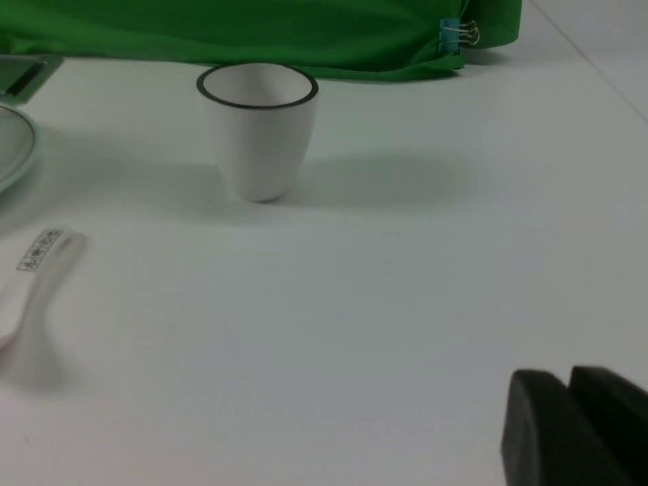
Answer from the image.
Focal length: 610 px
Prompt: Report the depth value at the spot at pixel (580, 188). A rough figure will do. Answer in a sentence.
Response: The estimated depth of the spot at pixel (580, 188) from the camera is 0.47 m.

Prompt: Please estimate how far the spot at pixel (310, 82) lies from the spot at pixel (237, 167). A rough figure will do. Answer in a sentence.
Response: Measured point to point, the spot at pixel (310, 82) and the spot at pixel (237, 167) are 0.07 m apart.

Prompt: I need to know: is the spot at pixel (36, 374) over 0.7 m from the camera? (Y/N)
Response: N.

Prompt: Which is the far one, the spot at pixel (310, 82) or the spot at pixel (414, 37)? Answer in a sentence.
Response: Comparing how far the spot at pixel (310, 82) and the spot at pixel (414, 37) are from the camera, the farther is the spot at pixel (414, 37).

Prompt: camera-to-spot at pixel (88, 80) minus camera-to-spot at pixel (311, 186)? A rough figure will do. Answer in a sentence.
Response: Along the optical axis, the spot at pixel (88, 80) is offset behind the spot at pixel (311, 186) by 0.13 m.

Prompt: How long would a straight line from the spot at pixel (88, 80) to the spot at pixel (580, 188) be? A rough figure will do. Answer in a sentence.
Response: The Euclidean distance from the spot at pixel (88, 80) to the spot at pixel (580, 188) measures 0.44 m.

